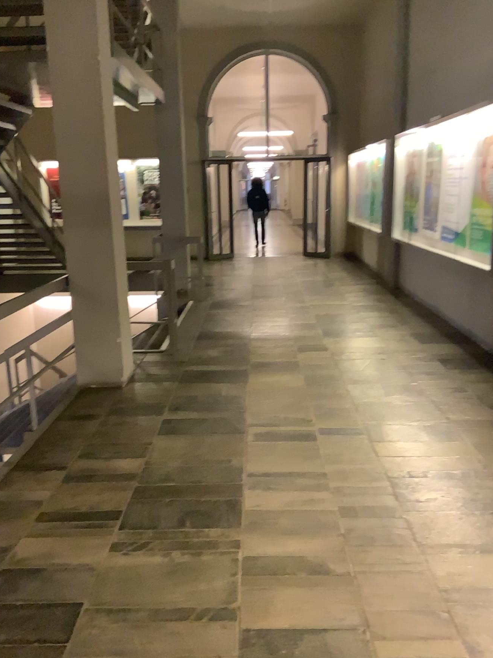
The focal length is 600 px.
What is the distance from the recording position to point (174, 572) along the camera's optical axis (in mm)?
2421

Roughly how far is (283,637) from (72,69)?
155 inches

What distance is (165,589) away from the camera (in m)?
2.31

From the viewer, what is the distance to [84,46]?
13.9 feet

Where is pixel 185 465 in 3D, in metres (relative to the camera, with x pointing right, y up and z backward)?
(-0.35, -0.77, -3.39)

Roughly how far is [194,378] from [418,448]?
2.03 m

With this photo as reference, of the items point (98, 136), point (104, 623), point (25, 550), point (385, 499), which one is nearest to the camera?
point (104, 623)

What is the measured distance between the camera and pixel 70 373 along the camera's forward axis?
4.73 m

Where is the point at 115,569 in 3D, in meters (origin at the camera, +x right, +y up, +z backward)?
(-0.54, -0.98, -2.45)

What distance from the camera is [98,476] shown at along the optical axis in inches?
128

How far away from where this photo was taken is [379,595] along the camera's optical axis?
2257 mm

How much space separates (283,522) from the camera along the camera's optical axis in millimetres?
2782

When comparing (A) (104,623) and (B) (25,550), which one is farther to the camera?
(B) (25,550)

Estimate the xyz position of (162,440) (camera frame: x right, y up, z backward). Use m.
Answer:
(-0.52, -0.70, -3.74)

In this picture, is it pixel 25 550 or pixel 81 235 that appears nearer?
pixel 25 550

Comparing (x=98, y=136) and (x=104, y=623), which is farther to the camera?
(x=98, y=136)

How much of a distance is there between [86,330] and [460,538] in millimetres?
3171

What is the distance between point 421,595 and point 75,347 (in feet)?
11.1

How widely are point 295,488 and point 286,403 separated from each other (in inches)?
49.2

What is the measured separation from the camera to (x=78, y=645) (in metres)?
2.04

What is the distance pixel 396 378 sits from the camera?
15.8 ft

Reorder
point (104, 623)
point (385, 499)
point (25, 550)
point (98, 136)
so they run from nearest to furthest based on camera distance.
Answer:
point (104, 623)
point (25, 550)
point (385, 499)
point (98, 136)

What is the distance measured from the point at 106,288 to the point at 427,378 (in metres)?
2.64
